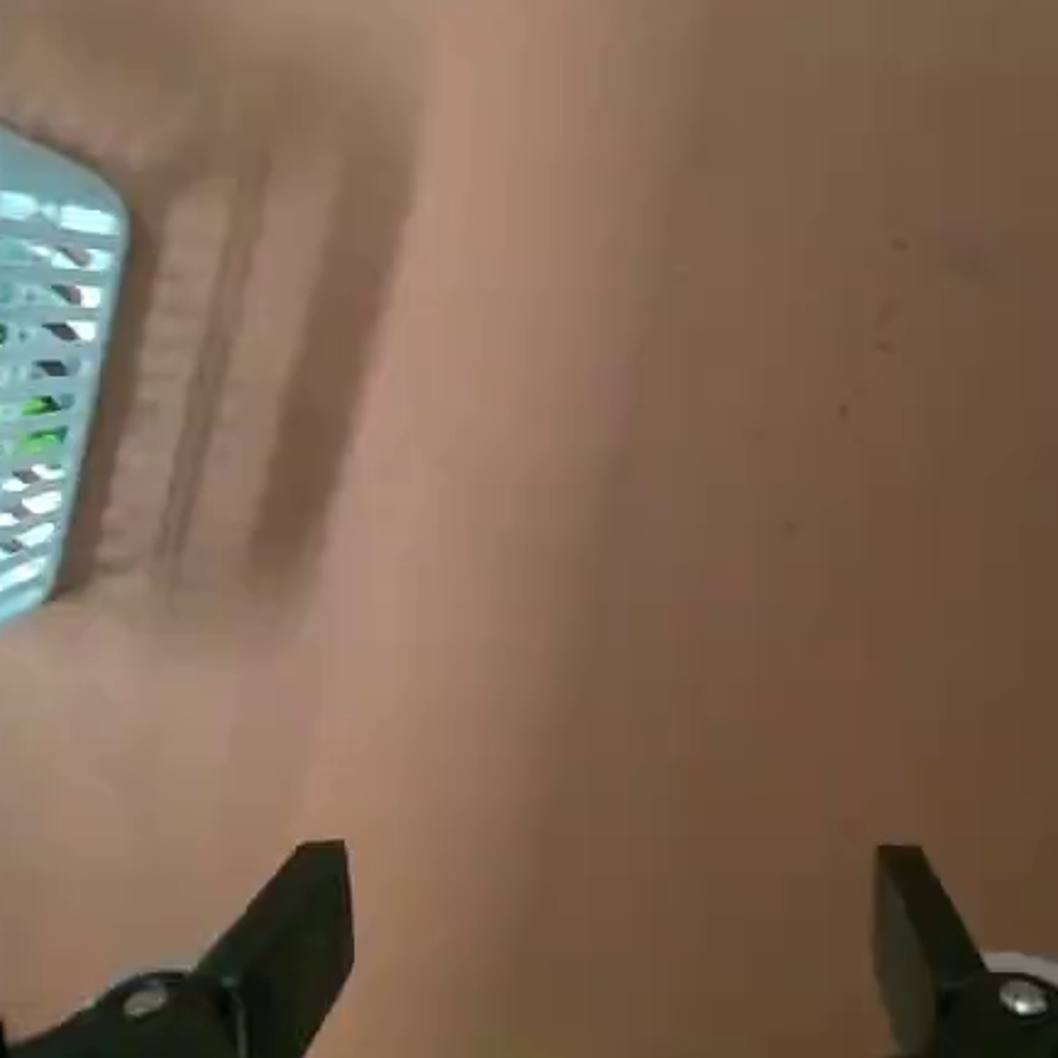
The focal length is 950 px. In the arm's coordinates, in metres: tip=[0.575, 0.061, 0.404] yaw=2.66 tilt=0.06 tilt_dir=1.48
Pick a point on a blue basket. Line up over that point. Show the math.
Blue basket: at (18, 235)
Going straight down, the gripper lands at: (642, 504)
Error right in the picture ≈ -0.264 m
Error up in the picture ≈ 0.138 m
Picture right, in the arm's axes = (cos(yaw), sin(yaw)) = (cos(2.66), sin(2.66)) = (-0.886, 0.463)
Picture up, in the arm's axes = (-sin(yaw), cos(yaw)) = (-0.463, -0.886)
Move = error right × picture right + error up × picture up = -0.264 × (-0.886, 0.463) + 0.138 × (-0.463, -0.886) = (0.170, -0.245) m
New position = tip + move = (0.575, 0.061) + (0.170, -0.245) = (0.745, -0.184) m
Length of the move = √(0.170² + (-0.245)²) = 0.298 m
Lined up before moving (within 0.02 m)? 0.298 ≥ 0.02, so no
